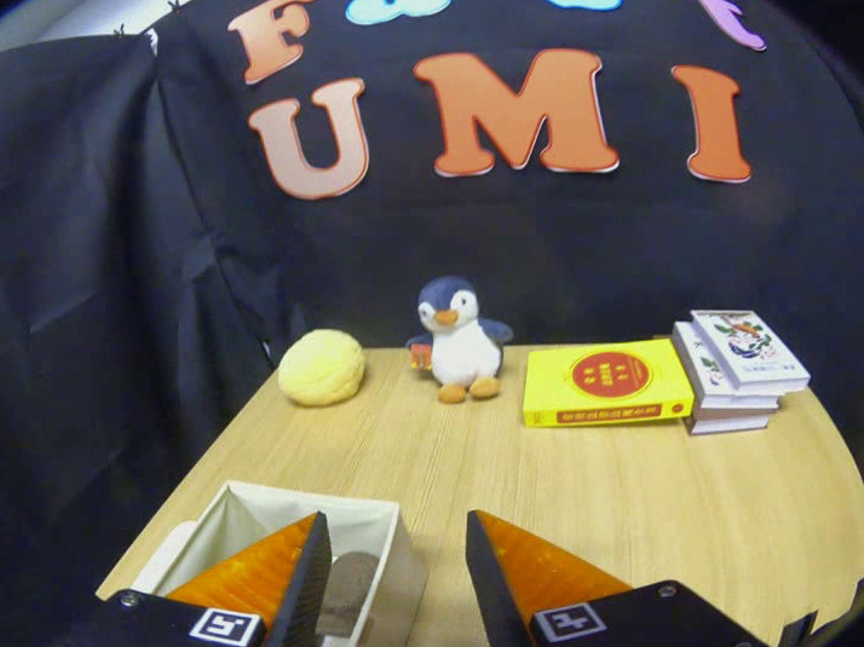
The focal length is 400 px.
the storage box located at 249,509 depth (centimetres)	38.1
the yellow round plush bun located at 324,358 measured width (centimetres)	15.7
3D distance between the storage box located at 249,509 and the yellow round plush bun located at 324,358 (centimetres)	36.5
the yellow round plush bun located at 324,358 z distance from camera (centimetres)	69.3
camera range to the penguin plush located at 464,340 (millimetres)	660
